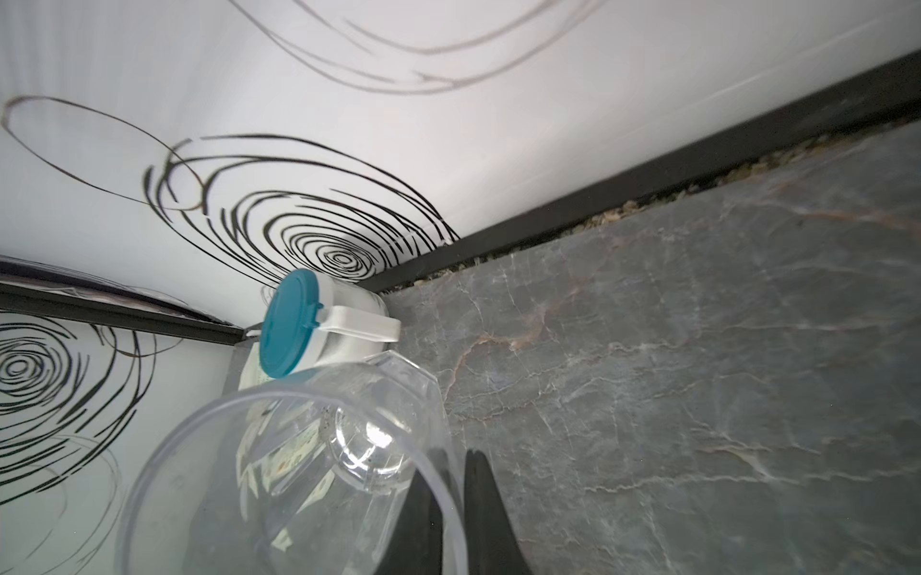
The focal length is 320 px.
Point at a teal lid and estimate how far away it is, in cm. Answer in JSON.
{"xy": [289, 324], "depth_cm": 24.8}
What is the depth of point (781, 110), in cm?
15.9
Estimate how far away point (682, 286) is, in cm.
15.3
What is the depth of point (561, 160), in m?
0.210
